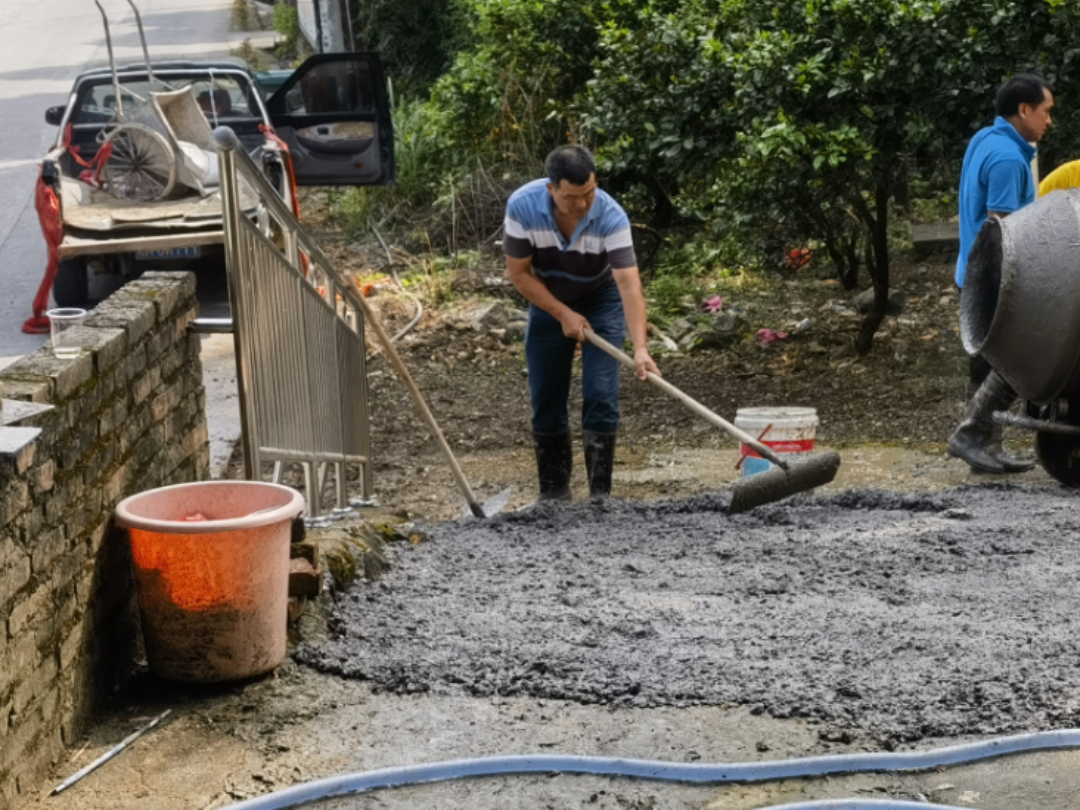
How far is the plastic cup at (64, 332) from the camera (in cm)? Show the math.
Endpoints: (66, 307), (66, 358)
True span: about 14.2 cm
Apparent span = 358 - 307 = 51 px
Focal length: about 1450 px
Depth = focal length * true span / apparent span = 1450 * 14.2 / 51 = 403.7 cm
